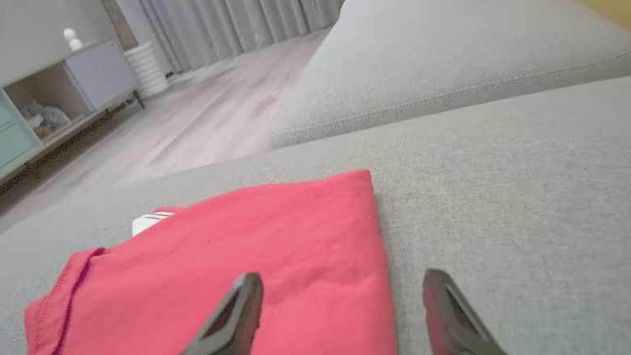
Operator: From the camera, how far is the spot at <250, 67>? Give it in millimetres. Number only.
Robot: 3127
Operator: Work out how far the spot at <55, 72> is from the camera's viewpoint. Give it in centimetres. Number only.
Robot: 253.2
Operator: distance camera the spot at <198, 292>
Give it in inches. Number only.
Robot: 7.7
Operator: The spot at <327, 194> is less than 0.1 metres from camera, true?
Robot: no
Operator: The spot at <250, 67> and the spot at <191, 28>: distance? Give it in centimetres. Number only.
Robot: 105.8
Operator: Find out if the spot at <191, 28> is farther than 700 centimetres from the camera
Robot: no
